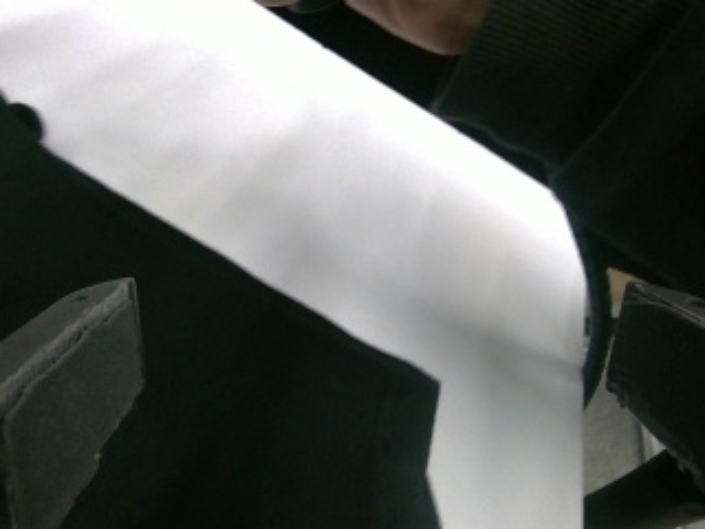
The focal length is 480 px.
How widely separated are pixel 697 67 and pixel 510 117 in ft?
0.180

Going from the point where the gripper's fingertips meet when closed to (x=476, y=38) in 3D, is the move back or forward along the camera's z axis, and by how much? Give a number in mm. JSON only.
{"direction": "forward", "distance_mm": 45}

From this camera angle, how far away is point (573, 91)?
0.533 feet

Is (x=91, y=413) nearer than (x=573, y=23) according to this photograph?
Yes

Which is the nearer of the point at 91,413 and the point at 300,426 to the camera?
the point at 91,413

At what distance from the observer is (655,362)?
0.270ft

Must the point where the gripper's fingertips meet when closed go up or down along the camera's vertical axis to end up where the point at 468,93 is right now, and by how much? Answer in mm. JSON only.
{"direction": "up", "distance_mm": 69}

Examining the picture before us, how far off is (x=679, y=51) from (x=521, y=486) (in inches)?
7.23

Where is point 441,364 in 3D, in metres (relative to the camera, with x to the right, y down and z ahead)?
(0.045, 0.051, 0.243)

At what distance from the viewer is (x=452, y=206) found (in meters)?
0.323

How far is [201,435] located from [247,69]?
0.234 m

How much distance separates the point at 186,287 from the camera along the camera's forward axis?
201 mm

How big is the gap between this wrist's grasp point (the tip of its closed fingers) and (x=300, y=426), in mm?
98

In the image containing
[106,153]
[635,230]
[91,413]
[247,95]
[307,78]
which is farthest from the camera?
[307,78]

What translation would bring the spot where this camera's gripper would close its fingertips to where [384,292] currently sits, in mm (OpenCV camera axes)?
(12, 7, 139)

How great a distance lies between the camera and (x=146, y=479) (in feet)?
0.511

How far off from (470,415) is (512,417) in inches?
1.04

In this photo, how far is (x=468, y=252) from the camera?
0.993 ft

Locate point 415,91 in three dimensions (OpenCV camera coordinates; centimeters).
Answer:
(4.9, -13.5, 37.7)

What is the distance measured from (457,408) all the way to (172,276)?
5.72 inches

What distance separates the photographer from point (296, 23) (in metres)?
0.373

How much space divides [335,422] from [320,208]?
119 millimetres

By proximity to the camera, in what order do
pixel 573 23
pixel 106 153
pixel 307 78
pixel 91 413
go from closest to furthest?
1. pixel 91 413
2. pixel 573 23
3. pixel 106 153
4. pixel 307 78

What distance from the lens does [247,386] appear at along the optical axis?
0.622 ft

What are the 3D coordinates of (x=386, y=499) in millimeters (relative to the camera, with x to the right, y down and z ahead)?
(13, 93, 189)

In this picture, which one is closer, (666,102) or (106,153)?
(666,102)

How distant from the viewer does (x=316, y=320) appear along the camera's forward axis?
0.727 ft
